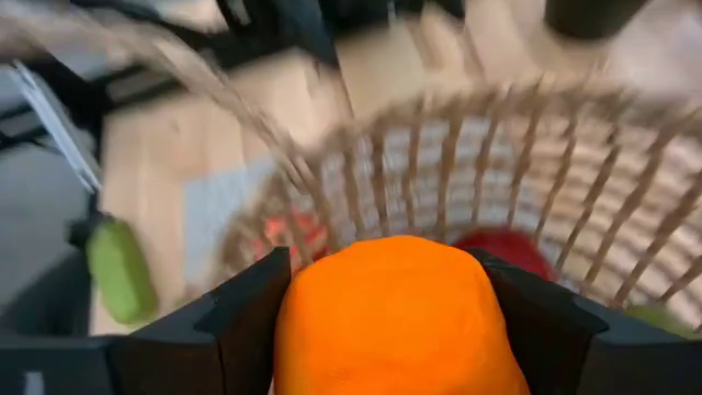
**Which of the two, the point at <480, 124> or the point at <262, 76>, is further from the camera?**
The point at <262, 76>.

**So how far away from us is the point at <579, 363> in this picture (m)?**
Around 0.061 m.

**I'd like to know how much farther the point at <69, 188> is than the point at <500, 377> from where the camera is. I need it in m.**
Around 0.442 m.

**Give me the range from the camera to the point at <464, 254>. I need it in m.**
Around 0.089 m.

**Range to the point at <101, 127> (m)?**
Around 0.487 m.

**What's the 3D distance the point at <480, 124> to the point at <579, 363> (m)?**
Around 0.166 m.

